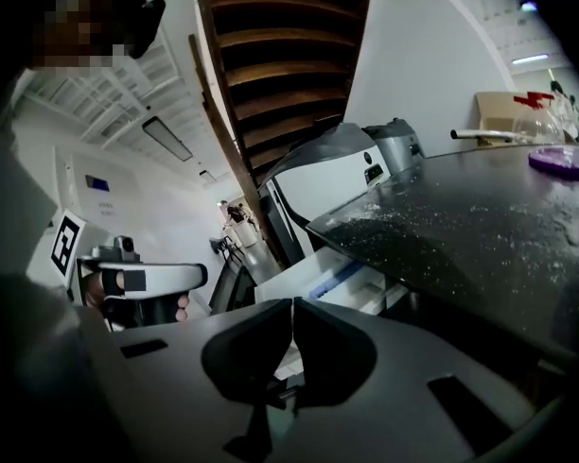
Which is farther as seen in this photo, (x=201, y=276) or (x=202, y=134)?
(x=202, y=134)

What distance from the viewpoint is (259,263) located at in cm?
273.9

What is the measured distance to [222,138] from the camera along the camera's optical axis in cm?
131.5

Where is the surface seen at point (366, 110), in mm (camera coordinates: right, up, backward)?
(769, 1224, -1066)

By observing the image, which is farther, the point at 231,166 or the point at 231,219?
the point at 231,219

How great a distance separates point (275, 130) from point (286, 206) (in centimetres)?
103.0

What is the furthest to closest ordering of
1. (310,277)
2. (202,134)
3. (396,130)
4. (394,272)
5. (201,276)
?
1. (202,134)
2. (396,130)
3. (310,277)
4. (201,276)
5. (394,272)

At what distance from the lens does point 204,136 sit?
215.4 centimetres

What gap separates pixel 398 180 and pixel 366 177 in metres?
0.218

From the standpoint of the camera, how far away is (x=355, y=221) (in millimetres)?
188

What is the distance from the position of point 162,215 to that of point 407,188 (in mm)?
2634

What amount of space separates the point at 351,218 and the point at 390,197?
0.083m

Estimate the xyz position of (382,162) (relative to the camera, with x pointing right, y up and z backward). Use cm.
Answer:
(41.9, 31.4, -53.8)

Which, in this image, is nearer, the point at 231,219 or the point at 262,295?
the point at 262,295

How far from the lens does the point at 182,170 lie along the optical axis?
2.793m

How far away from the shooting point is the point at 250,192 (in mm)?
1515

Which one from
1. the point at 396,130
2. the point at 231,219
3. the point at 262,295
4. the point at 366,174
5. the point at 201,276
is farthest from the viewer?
the point at 231,219

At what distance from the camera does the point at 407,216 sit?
5.17 inches

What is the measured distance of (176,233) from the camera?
6.395ft

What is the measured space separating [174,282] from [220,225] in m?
4.562

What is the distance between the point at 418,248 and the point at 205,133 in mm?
3135

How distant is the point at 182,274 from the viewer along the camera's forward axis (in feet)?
0.369

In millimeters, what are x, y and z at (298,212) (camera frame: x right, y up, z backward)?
(37, 81, -590)
